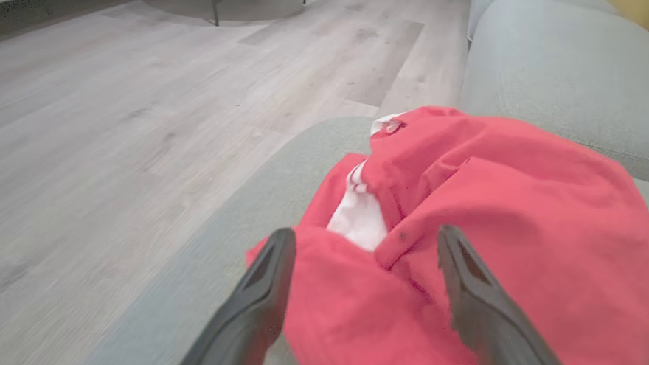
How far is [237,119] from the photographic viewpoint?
116.0 centimetres

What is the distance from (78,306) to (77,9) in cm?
186.7

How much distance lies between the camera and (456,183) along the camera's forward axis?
188mm

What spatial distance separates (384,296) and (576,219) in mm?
103

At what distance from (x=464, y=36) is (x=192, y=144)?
1735 mm

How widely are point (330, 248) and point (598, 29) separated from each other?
115.6cm

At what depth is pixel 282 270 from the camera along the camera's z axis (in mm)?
90

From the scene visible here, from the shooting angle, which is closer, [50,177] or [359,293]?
[359,293]

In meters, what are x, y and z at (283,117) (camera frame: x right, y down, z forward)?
(-0.126, -0.204, 1.183)

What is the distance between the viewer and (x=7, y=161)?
94.9 centimetres

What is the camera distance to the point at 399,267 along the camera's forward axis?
0.666 ft

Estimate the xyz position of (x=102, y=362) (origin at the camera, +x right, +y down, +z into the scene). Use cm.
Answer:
(-13.1, 10.6, 21.6)

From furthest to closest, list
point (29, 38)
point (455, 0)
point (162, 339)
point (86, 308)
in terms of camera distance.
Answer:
point (455, 0) > point (29, 38) > point (86, 308) > point (162, 339)

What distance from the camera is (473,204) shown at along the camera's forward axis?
0.173 meters

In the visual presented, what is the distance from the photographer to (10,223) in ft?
2.583

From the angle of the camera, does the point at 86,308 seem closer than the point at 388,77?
Yes

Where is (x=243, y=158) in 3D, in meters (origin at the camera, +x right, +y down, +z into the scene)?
(-0.213, -0.064, 1.003)

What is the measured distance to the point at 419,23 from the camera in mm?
2188

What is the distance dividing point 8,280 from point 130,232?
211 mm

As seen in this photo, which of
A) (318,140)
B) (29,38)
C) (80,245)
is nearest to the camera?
(318,140)

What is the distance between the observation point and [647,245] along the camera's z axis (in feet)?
0.530

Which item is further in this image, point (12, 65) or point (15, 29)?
point (15, 29)

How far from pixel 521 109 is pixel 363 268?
1.648ft
